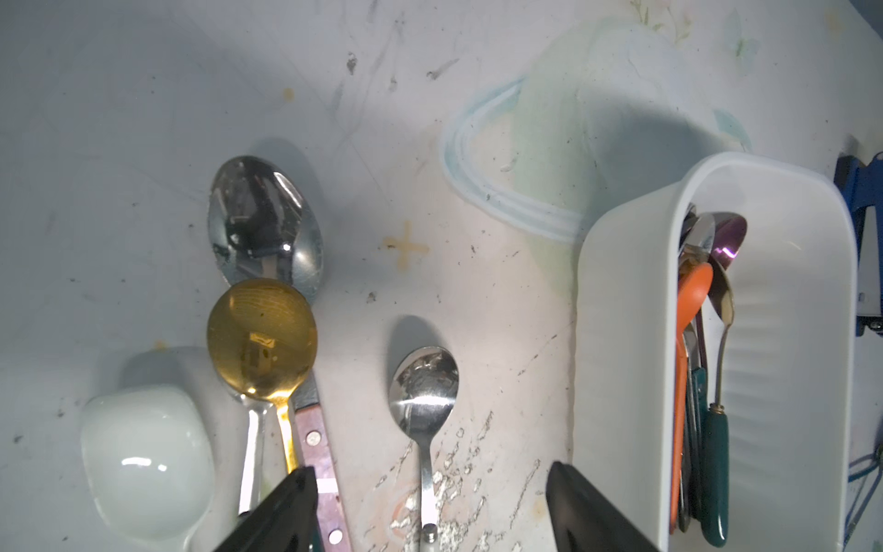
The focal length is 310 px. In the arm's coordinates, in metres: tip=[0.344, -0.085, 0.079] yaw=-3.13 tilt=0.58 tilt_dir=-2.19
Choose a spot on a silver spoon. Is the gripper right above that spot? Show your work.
Silver spoon: pixel (424, 386)
Where the gripper would land: (390, 404)
Offset right in the picture ≈ 0.013 m
Offset up in the picture ≈ 0.010 m
Picture right, in the arm's axes = (cos(yaw), sin(yaw)) = (cos(-3.13), sin(-3.13)) = (-1.000, -0.012)
Picture up, in the arm's axes = (-sin(yaw), cos(yaw)) = (0.012, -1.000)
Move = offset right × picture right + offset up × picture up = 0.013 × (-1.000, -0.012) + 0.010 × (0.012, -1.000) = (-0.013, -0.010) m
Target = tip + move = (0.344, -0.085) + (-0.013, -0.010) = (0.331, -0.095) m
Distance to move = √((-0.013)² + (-0.010)²) = 0.016 m
Lined up (within 0.02 m)? 0.016 < 0.02, so yes
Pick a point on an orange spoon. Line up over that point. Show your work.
Orange spoon: pixel (694, 286)
Where the gripper would land: (390, 404)
Offset right in the picture ≈ 0.184 m
Offset up in the picture ≈ 0.053 m
Picture right, in the arm's axes = (cos(yaw), sin(yaw)) = (cos(-3.13), sin(-3.13)) = (-1.000, -0.012)
Picture up, in the arm's axes = (-sin(yaw), cos(yaw)) = (0.012, -1.000)
Move = offset right × picture right + offset up × picture up = 0.184 × (-1.000, -0.012) + 0.053 × (0.012, -1.000) = (-0.183, -0.055) m
Target = tip + move = (0.344, -0.085) + (-0.183, -0.055) = (0.161, -0.140) m
Distance to move = √((-0.183)² + (-0.055)²) = 0.191 m
Lined up already (within 0.02 m)? 0.191 ≥ 0.02, so no
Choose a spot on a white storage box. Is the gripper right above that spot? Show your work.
White storage box: pixel (792, 271)
Where the gripper would land: (390, 404)
Offset right in the picture ≈ 0.259 m
Offset up in the picture ≈ 0.062 m
Picture right, in the arm's axes = (cos(yaw), sin(yaw)) = (cos(-3.13), sin(-3.13)) = (-1.000, -0.012)
Picture up, in the arm's axes = (-sin(yaw), cos(yaw)) = (0.012, -1.000)
Move = offset right × picture right + offset up × picture up = 0.259 × (-1.000, -0.012) + 0.062 × (0.012, -1.000) = (-0.258, -0.065) m
Target = tip + move = (0.344, -0.085) + (-0.258, -0.065) = (0.086, -0.150) m
Distance to move = √((-0.258)² + (-0.065)²) = 0.266 m
Lined up (within 0.02 m)? 0.266 ≥ 0.02, so no
